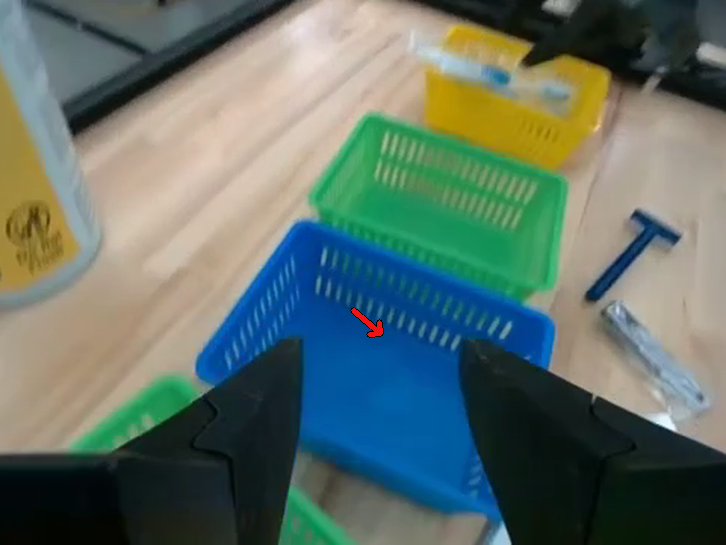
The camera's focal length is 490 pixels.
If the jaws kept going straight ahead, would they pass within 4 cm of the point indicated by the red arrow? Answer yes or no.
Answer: no
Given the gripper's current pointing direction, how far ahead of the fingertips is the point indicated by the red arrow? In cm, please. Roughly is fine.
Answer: 18 cm
